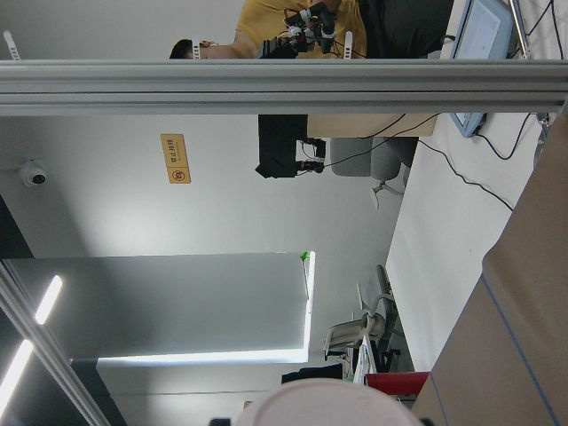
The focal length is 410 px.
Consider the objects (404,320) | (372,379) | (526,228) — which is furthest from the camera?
(404,320)

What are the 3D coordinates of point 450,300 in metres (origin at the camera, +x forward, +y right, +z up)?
(1.180, 0.475, -0.255)

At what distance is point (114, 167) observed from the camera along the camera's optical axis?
287.6cm

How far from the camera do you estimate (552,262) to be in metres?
0.602

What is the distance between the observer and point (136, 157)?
2.831 m

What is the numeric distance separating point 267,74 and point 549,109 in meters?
0.372

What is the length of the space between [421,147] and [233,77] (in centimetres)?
102.7

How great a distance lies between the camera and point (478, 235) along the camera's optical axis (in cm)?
101.9

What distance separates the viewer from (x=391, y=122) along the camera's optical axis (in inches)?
49.52

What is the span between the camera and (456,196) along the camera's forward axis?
112.8 cm

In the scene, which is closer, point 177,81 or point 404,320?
point 177,81

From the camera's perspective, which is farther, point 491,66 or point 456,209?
point 456,209

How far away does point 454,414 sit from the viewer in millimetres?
936

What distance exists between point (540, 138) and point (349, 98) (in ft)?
1.505

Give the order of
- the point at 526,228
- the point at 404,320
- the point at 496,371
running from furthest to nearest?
1. the point at 404,320
2. the point at 496,371
3. the point at 526,228

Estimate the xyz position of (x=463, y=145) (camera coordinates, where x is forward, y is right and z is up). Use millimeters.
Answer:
(1081, 471, 176)

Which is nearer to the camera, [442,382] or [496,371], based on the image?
[496,371]

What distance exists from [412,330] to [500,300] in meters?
0.810

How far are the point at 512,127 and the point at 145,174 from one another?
2.532m

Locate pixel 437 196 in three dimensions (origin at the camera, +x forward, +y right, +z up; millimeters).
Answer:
(1263, 468, 46)

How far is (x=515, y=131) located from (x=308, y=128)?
22.98 inches

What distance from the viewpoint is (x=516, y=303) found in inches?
27.17

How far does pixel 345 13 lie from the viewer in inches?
60.80
